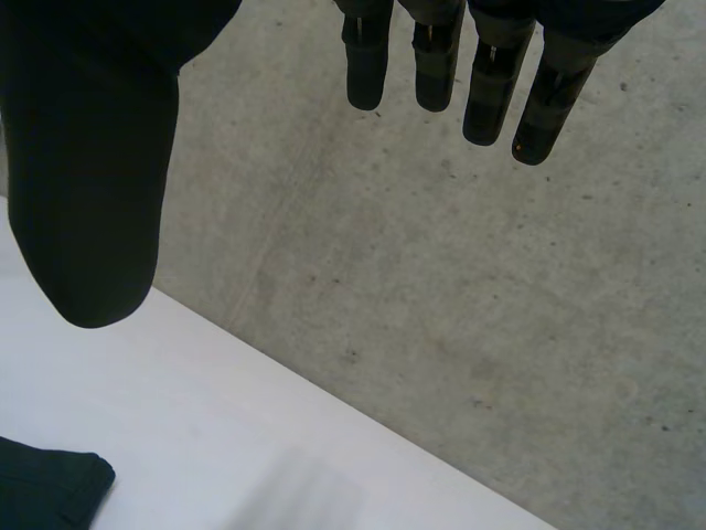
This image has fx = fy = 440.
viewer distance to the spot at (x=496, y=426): 26 in.
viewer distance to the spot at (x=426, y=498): 22 in.
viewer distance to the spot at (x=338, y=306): 27 in.
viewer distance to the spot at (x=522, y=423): 25 in.
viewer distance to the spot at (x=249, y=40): 27 in.
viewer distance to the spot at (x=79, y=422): 16 in.
